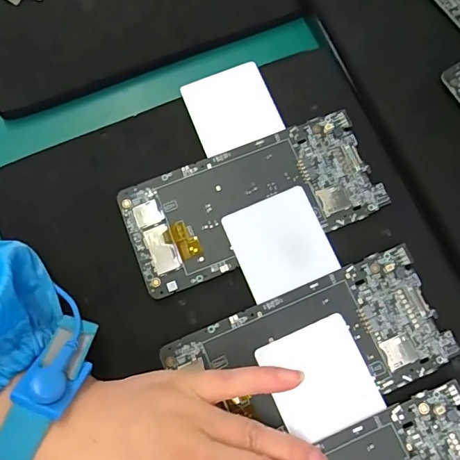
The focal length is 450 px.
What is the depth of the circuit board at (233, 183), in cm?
28.1
